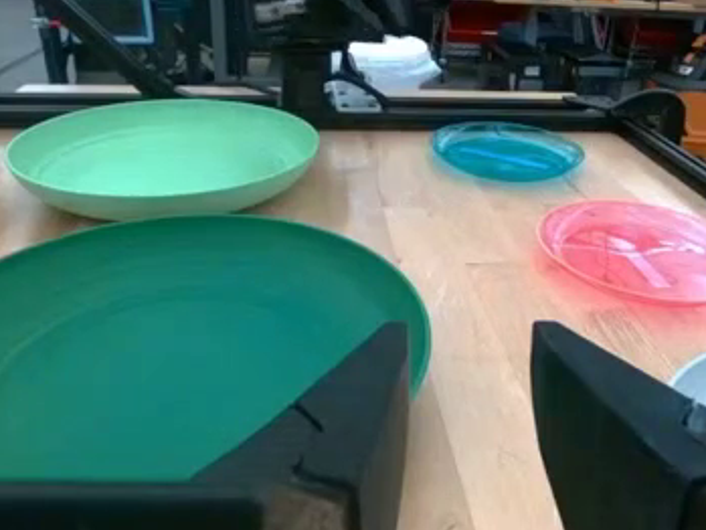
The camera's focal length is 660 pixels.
To move the green plate at (x=102, y=361) to the centre of the picture, should it be slid left or right?
right
If something struck the green plate at (x=102, y=361) on its left as seen in the photo, would the green plate at (x=102, y=361) move toward the middle or the edge of the frame?
the middle
Where would you grab the pink-red plate at (x=640, y=249), its right or left side, to pull it out toward the nearest side edge of the image?
right
